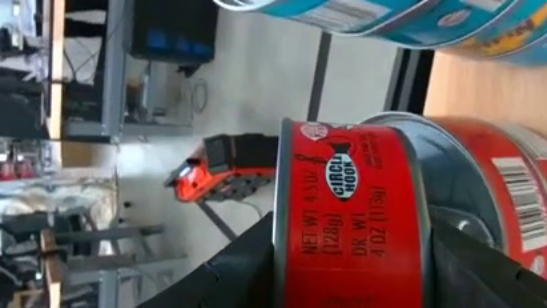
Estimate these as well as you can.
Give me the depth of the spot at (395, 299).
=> 0.08 m
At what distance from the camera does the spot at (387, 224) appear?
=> 0.09 m
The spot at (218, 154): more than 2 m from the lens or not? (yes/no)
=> no
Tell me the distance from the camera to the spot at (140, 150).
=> 3.77 m
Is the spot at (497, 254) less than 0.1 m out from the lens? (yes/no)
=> yes
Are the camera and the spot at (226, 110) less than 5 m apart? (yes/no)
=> yes
